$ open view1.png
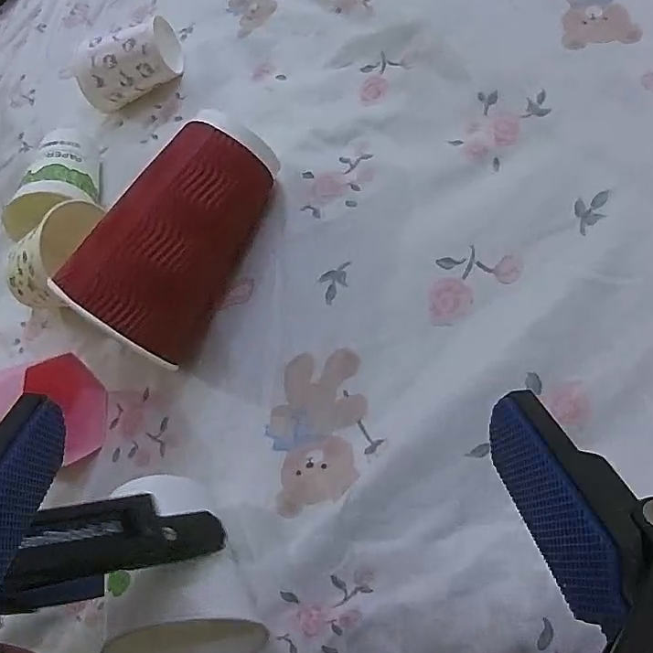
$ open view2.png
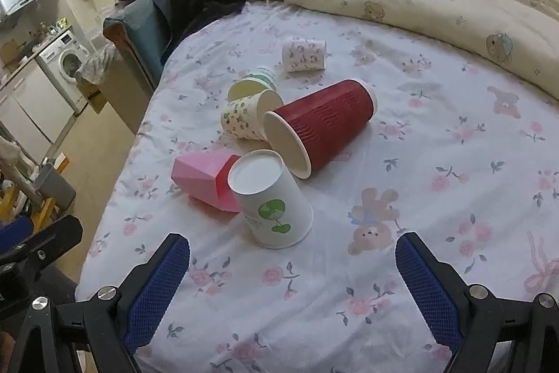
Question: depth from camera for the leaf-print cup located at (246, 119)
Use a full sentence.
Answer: The camera sees the leaf-print cup located at (246, 119) at a depth of 34.3 cm.

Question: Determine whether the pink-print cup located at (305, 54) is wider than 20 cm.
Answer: No

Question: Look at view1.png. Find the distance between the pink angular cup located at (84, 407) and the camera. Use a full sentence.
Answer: Seen from the camera, the pink angular cup located at (84, 407) lies at a depth of 32.4 cm.

